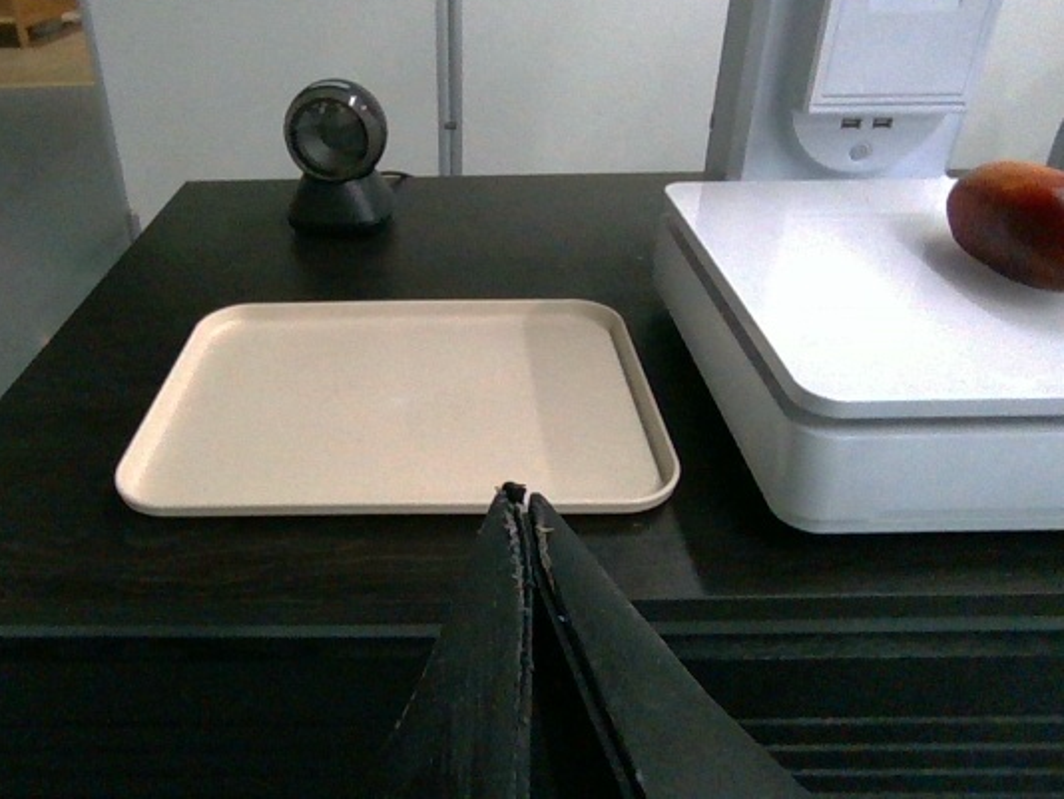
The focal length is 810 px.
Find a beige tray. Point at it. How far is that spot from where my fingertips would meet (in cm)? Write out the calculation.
Where the fingertips would meet: pixel (518, 520), depth ≈ 10.0 cm
Beige tray: pixel (367, 405), depth ≈ 50.1 cm
Ahead = object depth − fingertip depth = 50.1 − 10.0 = 40.1 cm
Right of the fingertips ≈ -5.9 cm
Down from the fingertips ≈ 1.9 cm
Straight-line distance = √(ahead² + right² + down²) = √(40.1² + (-5.9)² + 1.9²) = 40.6 cm
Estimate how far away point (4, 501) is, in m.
0.433
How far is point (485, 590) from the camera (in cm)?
8.0
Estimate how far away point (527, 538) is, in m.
0.088
